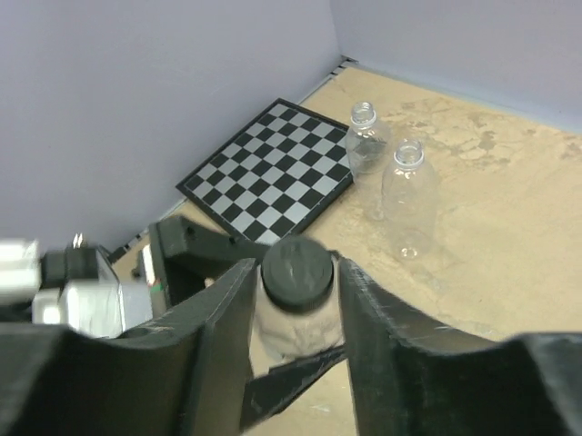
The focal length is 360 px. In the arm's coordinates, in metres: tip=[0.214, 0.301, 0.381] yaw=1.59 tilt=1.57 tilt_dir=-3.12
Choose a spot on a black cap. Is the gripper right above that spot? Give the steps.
Black cap: at (296, 267)
Spot straight below the gripper: (294, 266)
Gap right in the image ≈ 0.002 m
Gap up in the image ≈ -0.005 m
Image right, in the arm's axes = (cos(yaw), sin(yaw)) = (cos(1.59), sin(1.59)) = (-0.019, 1.000)
Image up, in the arm's axes = (-sin(yaw), cos(yaw)) = (-1.000, -0.019)
Move = gap right * image right + gap up * image up = 0.002 * (-0.019, 1.000) + (-0.005) * (-1.000, -0.019) = (0.005, 0.002) m
Target = tip + move = (0.214, 0.301) + (0.005, 0.002) = (0.219, 0.303) m
Length of the move = sqrt(0.005^2 + 0.002^2) = 0.005 m
Lined up (within 0.02 m)? 0.005 < 0.02, so yes
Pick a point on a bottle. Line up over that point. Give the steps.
Bottle: at (411, 179)
Spot straight below the gripper: (294, 266)
Gap right in the image ≈ 0.079 m
Gap up in the image ≈ 0.211 m
Image right, in the arm's axes = (cos(yaw), sin(yaw)) = (cos(1.59), sin(1.59)) = (-0.019, 1.000)
Image up, in the arm's axes = (-sin(yaw), cos(yaw)) = (-1.000, -0.019)
Move = gap right * image right + gap up * image up = 0.079 * (-0.019, 1.000) + 0.211 * (-1.000, -0.019) = (-0.213, 0.075) m
Target = tip + move = (0.214, 0.301) + (-0.213, 0.075) = (0.001, 0.376) m
Length of the move = sqrt((-0.213)^2 + 0.075^2) = 0.226 m
Lined up already (within 0.02 m)? 0.226 >= 0.02, so no
